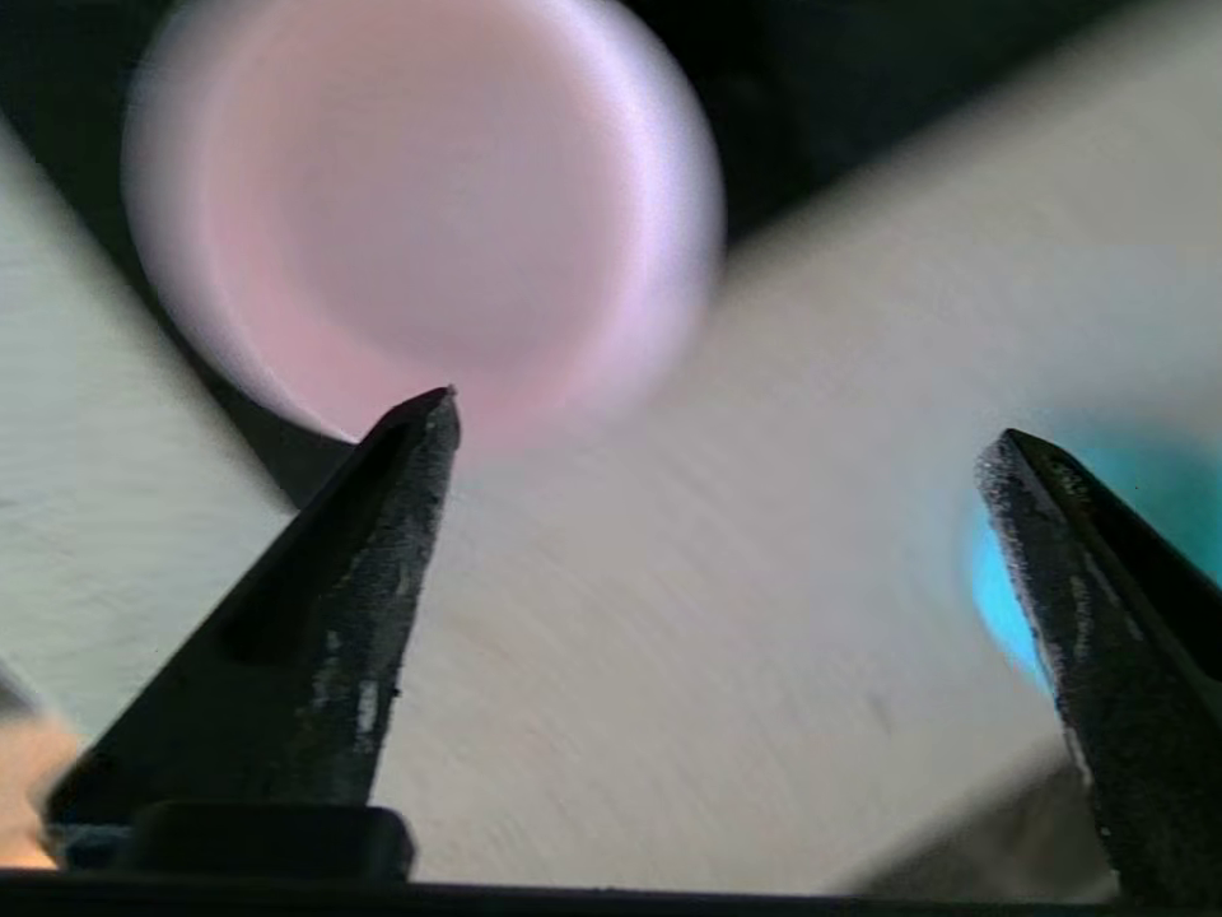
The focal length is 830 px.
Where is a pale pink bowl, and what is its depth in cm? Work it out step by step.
Position in the image: (423, 176)
Opposite edges: (131, 225), (719, 225)
Span in pixels = 719 - 131 = 588 px
Real span ~ 17.4 cm
Distance = focal length * real span / span in pixels = 830 * 17.4 / 588 = 24.6 cm
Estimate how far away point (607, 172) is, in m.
0.258
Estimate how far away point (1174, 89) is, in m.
0.303
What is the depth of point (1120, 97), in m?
0.298
